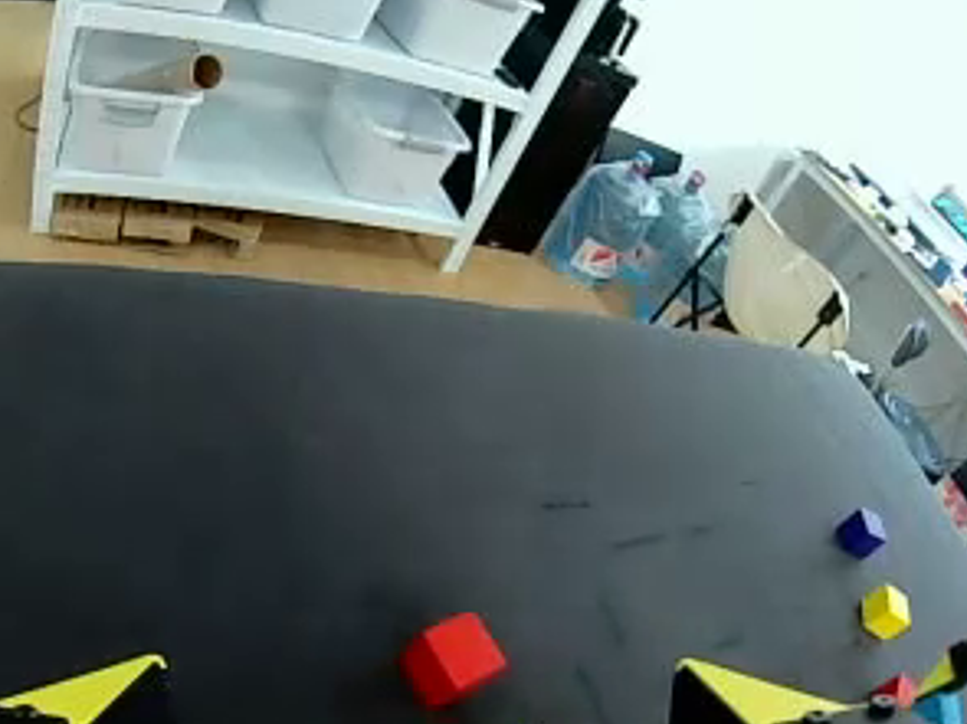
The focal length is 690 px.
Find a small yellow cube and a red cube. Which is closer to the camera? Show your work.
Small yellow cube: pixel (886, 614), depth ≈ 44.2 cm
Red cube: pixel (457, 656), depth ≈ 28.1 cm
Compare the depths: 28.1 < 44.2
Closer: red cube
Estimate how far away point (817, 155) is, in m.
2.298
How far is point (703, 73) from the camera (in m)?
2.217
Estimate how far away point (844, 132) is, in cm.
246.0
